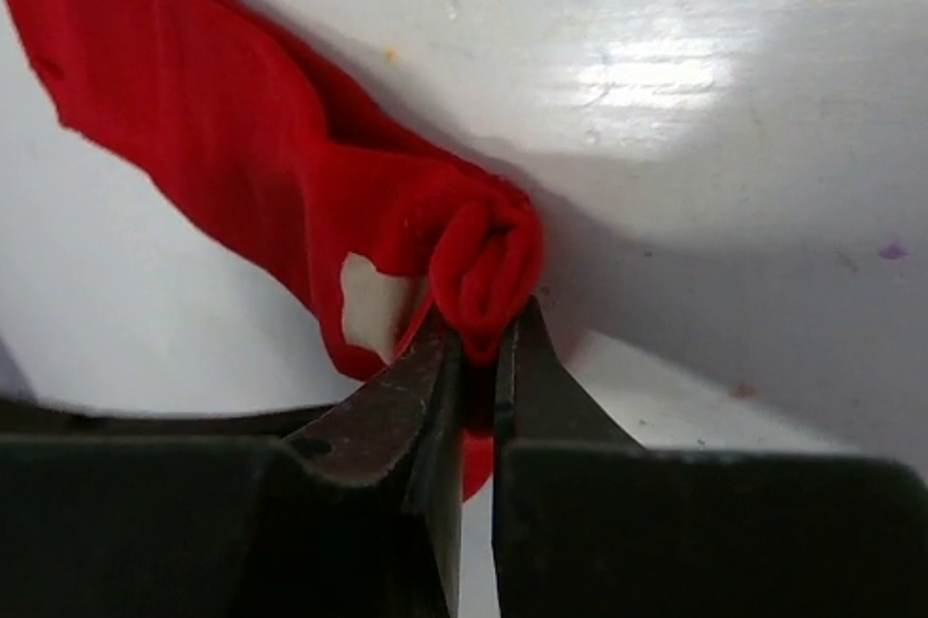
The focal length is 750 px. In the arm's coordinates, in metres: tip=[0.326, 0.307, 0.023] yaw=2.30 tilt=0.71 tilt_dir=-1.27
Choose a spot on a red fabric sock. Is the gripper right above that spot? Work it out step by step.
Red fabric sock: pixel (267, 146)
Where the gripper would land: (522, 284)
Error right in the picture ~ -0.067 m
Error up in the picture ~ 0.016 m
Picture right, in the arm's axes = (cos(yaw), sin(yaw)) = (cos(2.30), sin(2.30)) = (-0.666, 0.746)
Picture up, in the arm's axes = (-sin(yaw), cos(yaw)) = (-0.746, -0.666)
Move = error right * picture right + error up * picture up = -0.067 * (-0.666, 0.746) + 0.016 * (-0.746, -0.666) = (0.033, -0.061) m
Target = tip + move = (0.326, 0.307) + (0.033, -0.061) = (0.359, 0.246) m
Length of the move = sqrt(0.033**2 + (-0.061)**2) = 0.069 m
Lined up (within 0.02 m)? 0.069 >= 0.02, so no
